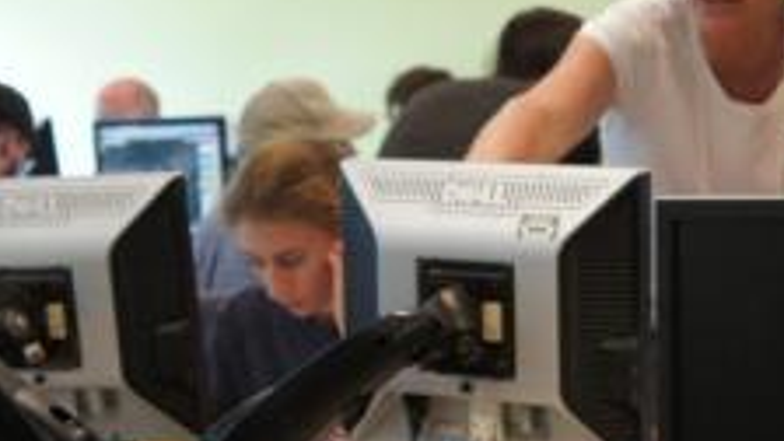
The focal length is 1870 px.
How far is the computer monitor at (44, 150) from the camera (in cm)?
609.2
